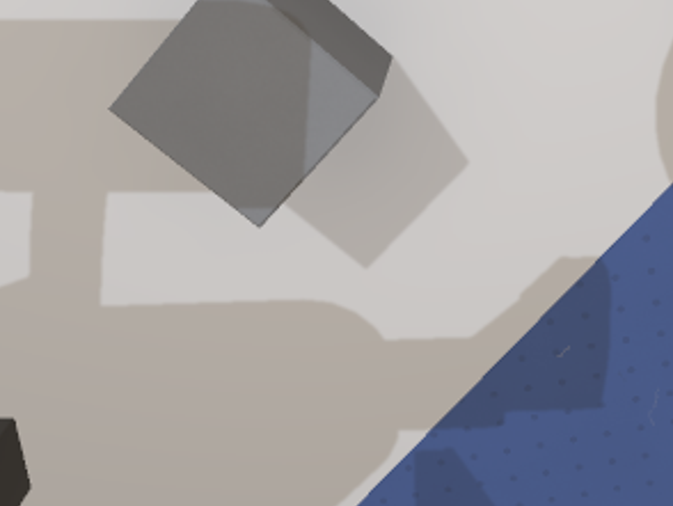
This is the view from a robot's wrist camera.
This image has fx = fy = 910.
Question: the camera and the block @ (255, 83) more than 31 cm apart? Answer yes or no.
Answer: No

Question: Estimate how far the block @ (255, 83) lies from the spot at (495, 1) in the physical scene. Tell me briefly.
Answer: About 5.7 cm, straight-line.

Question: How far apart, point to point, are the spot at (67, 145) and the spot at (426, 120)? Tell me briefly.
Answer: Close to 8.1 cm.

